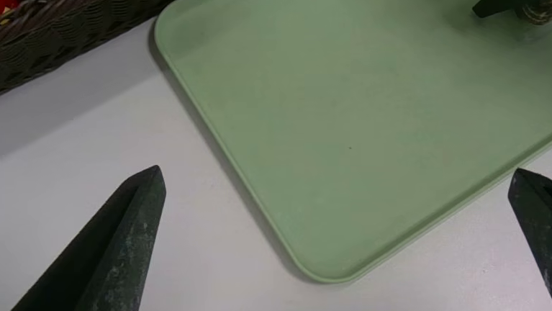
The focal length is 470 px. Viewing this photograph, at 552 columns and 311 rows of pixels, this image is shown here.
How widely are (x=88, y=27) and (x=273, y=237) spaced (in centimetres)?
20.8

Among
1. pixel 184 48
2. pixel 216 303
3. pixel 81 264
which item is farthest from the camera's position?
pixel 184 48

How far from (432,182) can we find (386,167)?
0.126 feet

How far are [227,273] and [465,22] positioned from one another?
297 mm

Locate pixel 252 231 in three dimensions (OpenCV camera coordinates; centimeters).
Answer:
(-1.7, 5.8, 35.1)

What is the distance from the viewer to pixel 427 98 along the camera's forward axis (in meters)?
0.386

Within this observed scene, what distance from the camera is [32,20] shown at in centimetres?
29.7

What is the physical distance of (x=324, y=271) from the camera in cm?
33.9

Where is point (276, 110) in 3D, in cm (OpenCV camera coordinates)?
(0.1, -3.6, 38.2)

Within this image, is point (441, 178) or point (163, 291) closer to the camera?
point (163, 291)

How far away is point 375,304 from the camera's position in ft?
1.088

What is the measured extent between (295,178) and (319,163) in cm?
2.3

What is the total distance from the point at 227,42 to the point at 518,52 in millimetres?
253

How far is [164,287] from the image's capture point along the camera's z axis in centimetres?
33.7

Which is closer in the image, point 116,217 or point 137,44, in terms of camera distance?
point 116,217

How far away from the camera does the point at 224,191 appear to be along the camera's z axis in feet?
1.186

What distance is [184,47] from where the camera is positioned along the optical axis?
0.401m

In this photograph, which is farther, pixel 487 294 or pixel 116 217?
pixel 487 294

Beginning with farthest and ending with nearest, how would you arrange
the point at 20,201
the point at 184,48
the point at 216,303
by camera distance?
the point at 184,48 > the point at 20,201 > the point at 216,303

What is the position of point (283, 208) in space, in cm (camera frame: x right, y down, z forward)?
(0.6, 4.1, 35.5)

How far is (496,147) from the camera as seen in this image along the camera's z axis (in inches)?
14.65

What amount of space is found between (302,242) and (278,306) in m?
0.050

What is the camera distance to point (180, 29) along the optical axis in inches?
15.99
